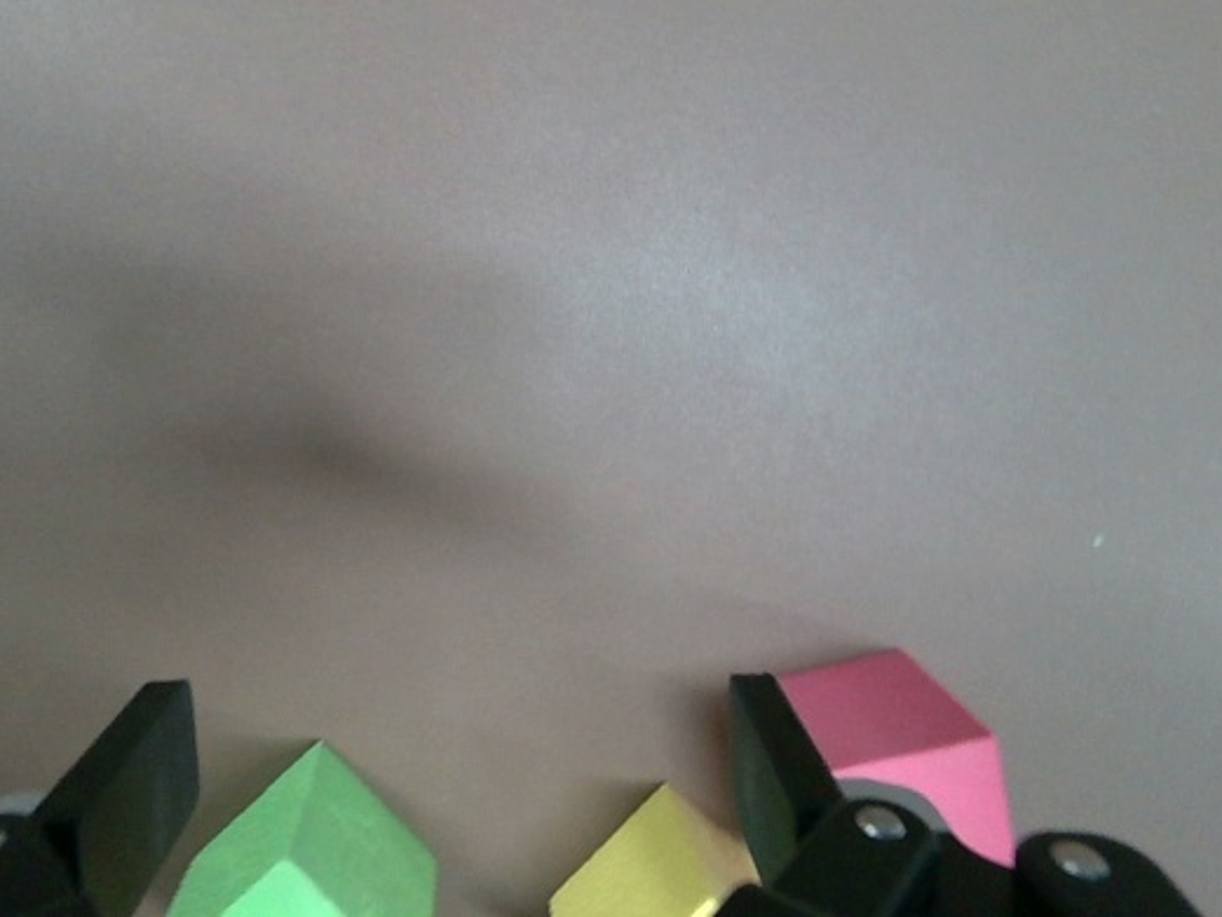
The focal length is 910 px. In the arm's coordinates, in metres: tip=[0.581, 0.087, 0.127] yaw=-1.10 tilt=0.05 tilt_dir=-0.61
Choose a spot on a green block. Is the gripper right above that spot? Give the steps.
Green block: at (308, 859)
Going straight down, the gripper lands at: (470, 504)
Gap right in the picture ≈ -0.047 m
Gap up in the picture ≈ -0.088 m
Picture right, in the arm's axes = (cos(yaw), sin(yaw)) = (cos(-1.10), sin(-1.10)) = (0.454, -0.891)
Picture up, in the arm's axes = (-sin(yaw), cos(yaw)) = (0.891, 0.454)
Move = gap right · picture right + gap up · picture up = -0.047 · (0.454, -0.891) + (-0.088) · (0.891, 0.454) = (-0.100, 0.002) m
Target = tip + move = (0.581, 0.087) + (-0.100, 0.002) = (0.481, 0.089) m
Length of the move = √((-0.100)² + 0.002²) = 0.100 m
Lined up (within 0.02 m)? 0.100 ≥ 0.02, so no
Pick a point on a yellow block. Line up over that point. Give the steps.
Yellow block: at (650, 866)
Going straight down, the gripper lands at: (470, 504)
Gap right in the picture ≈ 0.054 m
Gap up in the picture ≈ -0.110 m
Picture right, in the arm's axes = (cos(yaw), sin(yaw)) = (cos(-1.10), sin(-1.10)) = (0.454, -0.891)
Picture up, in the arm's axes = (-sin(yaw), cos(yaw)) = (0.891, 0.454)
Move = gap right · picture right + gap up · picture up = 0.054 · (0.454, -0.891) + (-0.110) · (0.891, 0.454) = (-0.073, -0.098) m
Target = tip + move = (0.581, 0.087) + (-0.073, -0.098) = (0.508, -0.011) m
Length of the move = √((-0.073)² + (-0.098)²) = 0.122 m
Already lined up (within 0.02 m)? 0.122 ≥ 0.02, so no
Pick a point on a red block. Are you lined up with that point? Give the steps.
Red block: at (908, 742)
Going straight down, the gripper lands at: (470, 504)
Gap right in the picture ≈ 0.123 m
Gap up in the picture ≈ -0.059 m
Picture right, in the arm's axes = (cos(yaw), sin(yaw)) = (cos(-1.10), sin(-1.10)) = (0.454, -0.891)
Picture up, in the arm's axes = (-sin(yaw), cos(yaw)) = (0.891, 0.454)
Move = gap right · picture right + gap up · picture up = 0.123 · (0.454, -0.891) + (-0.059) · (0.891, 0.454) = (0.003, -0.136) m
Target = tip + move = (0.581, 0.087) + (0.003, -0.136) = (0.584, -0.049) m
Length of the move = √(0.003² + (-0.136)²) = 0.136 m
Lined up (within 0.02 m)? 0.136 ≥ 0.02, so no
